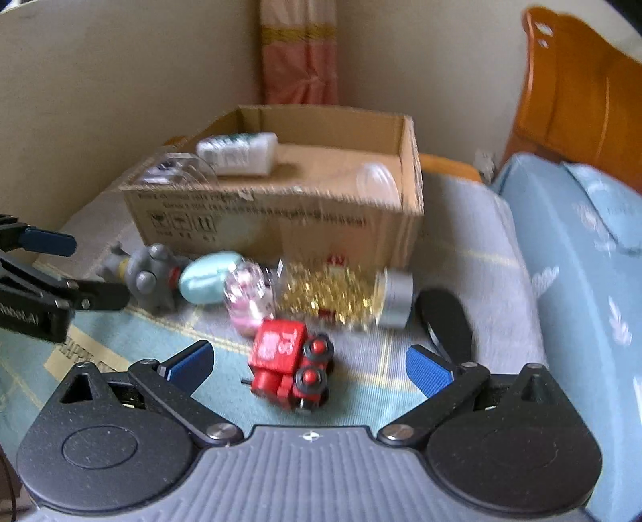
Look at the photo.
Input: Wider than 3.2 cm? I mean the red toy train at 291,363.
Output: Yes.
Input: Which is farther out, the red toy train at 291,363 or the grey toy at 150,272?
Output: It would be the grey toy.
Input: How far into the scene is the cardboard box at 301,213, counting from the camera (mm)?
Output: I'd estimate 202 mm.
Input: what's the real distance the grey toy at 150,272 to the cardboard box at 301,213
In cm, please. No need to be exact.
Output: About 13 cm.
